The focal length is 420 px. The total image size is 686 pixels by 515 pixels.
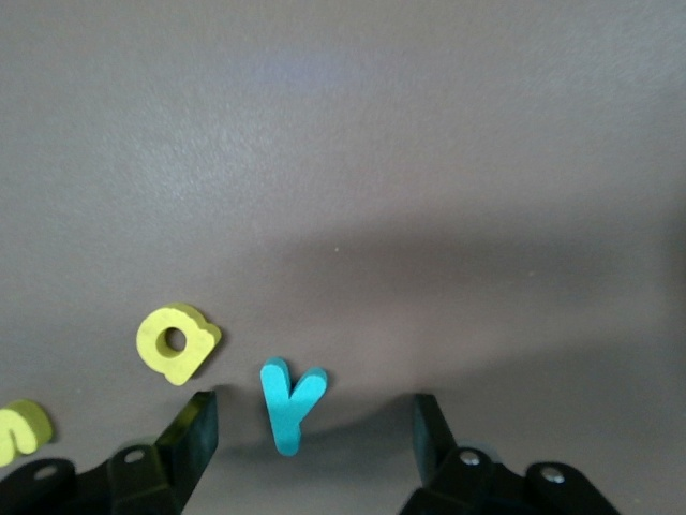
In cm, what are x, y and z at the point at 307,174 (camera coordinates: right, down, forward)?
(-1.3, -2.9, 14.4)

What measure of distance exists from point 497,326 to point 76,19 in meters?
0.18

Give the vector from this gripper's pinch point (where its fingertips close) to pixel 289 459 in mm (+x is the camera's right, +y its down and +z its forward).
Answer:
(-10, 17, -7)

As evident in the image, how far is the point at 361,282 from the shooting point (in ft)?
0.48

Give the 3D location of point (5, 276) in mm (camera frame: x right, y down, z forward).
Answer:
(-126, 6, 152)

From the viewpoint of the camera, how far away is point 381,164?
0.14 meters

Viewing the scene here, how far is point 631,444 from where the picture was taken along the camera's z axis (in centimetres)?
15.1

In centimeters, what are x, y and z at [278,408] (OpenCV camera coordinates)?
(-2.4, 5.3, 14.6)

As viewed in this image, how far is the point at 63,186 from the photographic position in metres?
0.15

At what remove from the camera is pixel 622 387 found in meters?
0.15

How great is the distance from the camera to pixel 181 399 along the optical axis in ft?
0.51

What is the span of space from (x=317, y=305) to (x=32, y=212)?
0.356ft

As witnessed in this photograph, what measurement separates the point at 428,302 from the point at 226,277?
73 millimetres

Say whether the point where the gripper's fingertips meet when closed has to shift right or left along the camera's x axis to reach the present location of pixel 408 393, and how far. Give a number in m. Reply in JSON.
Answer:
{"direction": "right", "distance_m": 0.034}

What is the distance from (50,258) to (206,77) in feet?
0.28

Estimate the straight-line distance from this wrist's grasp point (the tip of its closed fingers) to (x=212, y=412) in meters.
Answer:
0.04

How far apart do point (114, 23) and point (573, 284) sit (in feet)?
0.60

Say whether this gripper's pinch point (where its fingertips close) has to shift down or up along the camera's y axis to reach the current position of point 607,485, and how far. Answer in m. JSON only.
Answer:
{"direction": "down", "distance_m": 0.025}

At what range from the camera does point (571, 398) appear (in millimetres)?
150

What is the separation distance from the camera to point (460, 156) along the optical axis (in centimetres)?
14.1

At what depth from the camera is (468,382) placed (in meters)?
0.15
